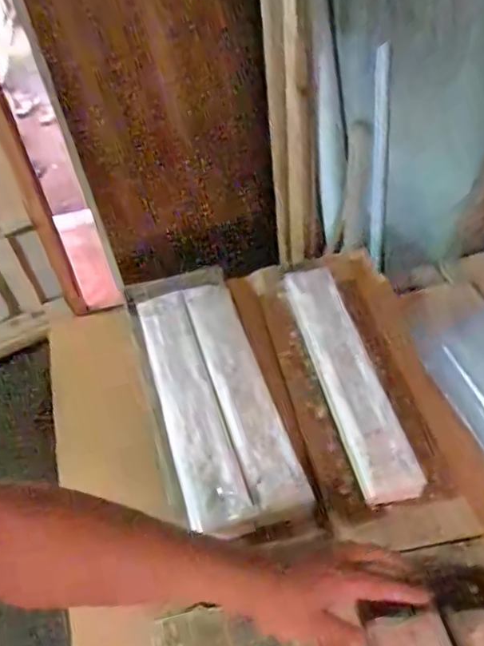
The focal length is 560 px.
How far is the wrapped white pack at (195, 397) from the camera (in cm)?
68.8
